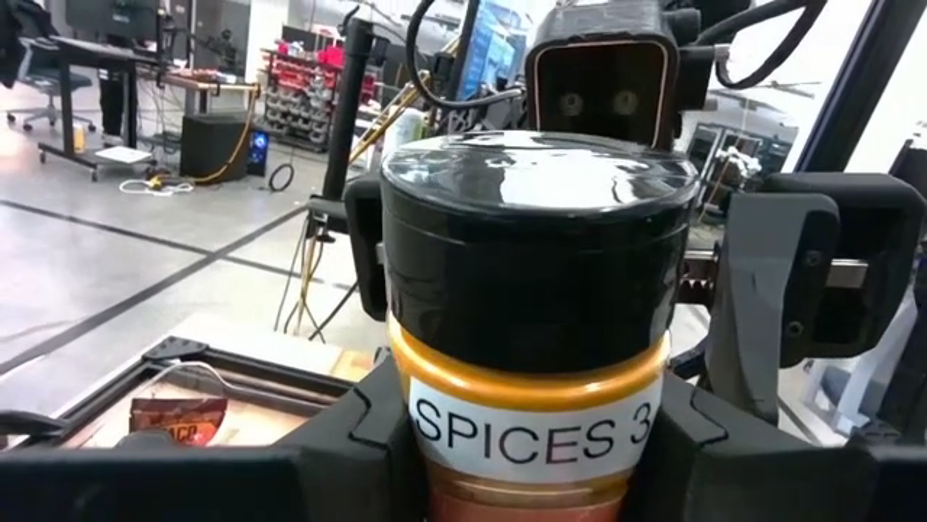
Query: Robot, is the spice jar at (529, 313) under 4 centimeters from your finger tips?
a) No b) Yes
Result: a)
